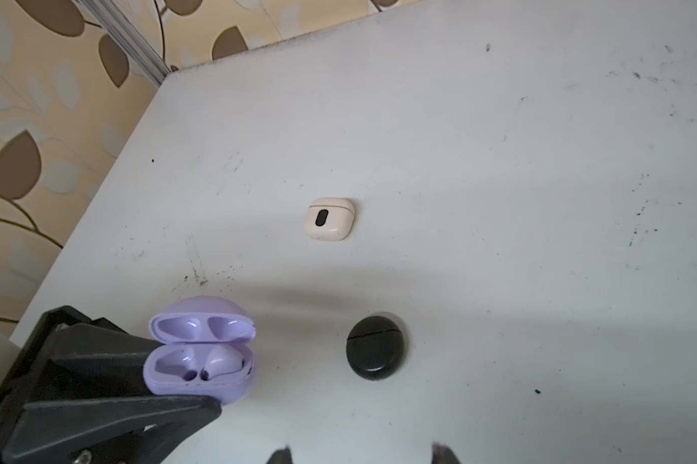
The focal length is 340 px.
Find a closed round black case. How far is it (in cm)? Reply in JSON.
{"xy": [375, 348], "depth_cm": 27.1}
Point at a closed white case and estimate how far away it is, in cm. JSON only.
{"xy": [330, 219], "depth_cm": 34.4}
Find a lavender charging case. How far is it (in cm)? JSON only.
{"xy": [201, 368], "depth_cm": 15.8}
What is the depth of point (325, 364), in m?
0.304
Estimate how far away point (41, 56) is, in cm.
57.9
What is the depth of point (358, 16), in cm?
56.3
